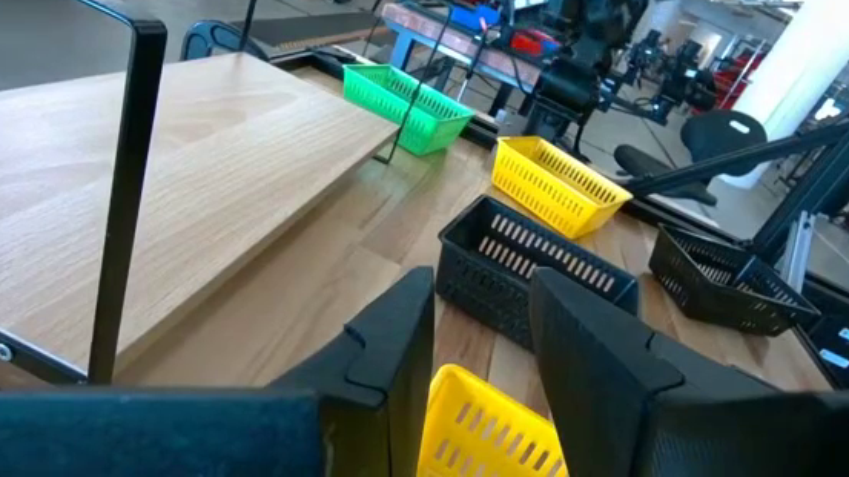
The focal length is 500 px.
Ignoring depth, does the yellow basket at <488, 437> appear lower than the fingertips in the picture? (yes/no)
Yes.
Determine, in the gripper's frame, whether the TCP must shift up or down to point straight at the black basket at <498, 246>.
To aim directly at the black basket at <498, 246>, the end effector must shift, in its own frame, down.
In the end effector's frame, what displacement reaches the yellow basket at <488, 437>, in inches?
Move the gripper 0.4 in right, 5.1 in down and 3.5 in forward.
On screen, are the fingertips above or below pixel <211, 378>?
In the picture, the fingertips are above pixel <211, 378>.
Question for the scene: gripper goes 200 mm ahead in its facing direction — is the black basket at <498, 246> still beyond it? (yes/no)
Yes
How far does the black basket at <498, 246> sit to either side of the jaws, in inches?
1.5 in right, approximately.
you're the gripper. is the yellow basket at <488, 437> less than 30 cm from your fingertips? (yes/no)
Yes
